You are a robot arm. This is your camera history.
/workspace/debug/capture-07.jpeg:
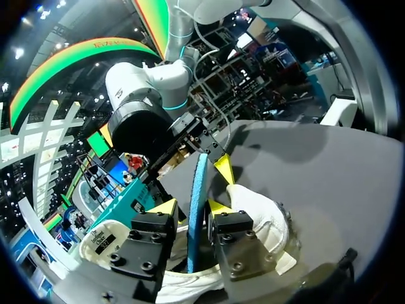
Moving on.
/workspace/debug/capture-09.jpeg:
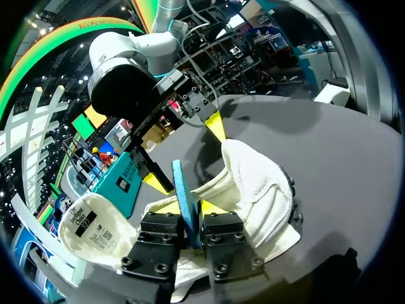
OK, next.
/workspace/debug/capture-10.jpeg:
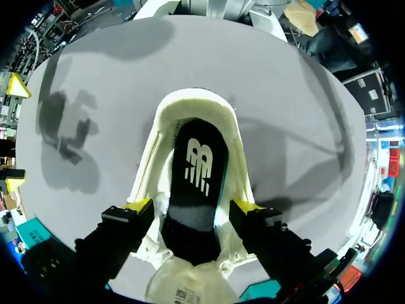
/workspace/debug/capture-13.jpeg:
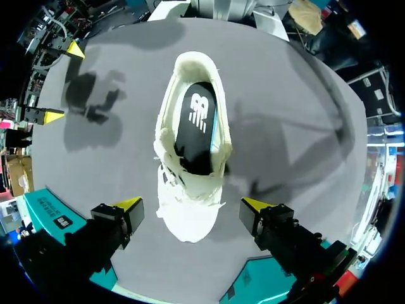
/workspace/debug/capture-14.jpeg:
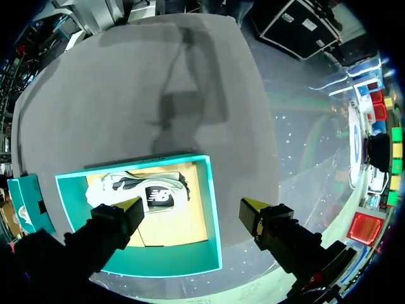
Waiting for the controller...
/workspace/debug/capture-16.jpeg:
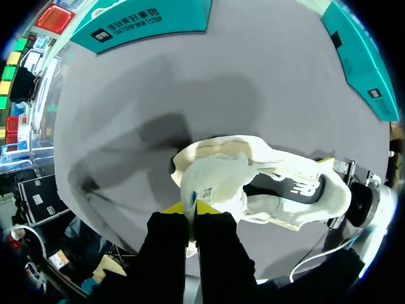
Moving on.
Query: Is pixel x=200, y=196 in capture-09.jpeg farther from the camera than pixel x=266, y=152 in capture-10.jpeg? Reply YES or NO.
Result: NO.
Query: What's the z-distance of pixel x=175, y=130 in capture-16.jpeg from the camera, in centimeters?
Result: 23 cm.
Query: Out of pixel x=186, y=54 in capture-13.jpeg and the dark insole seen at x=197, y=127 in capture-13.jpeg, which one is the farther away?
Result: The dark insole seen at x=197, y=127 in capture-13.jpeg.
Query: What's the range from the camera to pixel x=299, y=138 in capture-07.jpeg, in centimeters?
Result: 25 cm.
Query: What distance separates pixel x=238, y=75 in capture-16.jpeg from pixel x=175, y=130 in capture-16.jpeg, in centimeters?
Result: 15 cm.
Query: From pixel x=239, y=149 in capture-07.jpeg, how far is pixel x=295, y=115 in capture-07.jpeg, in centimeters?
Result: 203 cm.
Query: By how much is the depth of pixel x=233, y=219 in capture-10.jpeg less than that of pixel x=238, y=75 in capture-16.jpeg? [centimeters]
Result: 11 cm.
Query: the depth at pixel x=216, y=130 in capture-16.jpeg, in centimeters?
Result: 22 cm.
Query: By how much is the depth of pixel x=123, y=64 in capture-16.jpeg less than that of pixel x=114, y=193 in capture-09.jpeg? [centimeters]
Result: 12 cm.
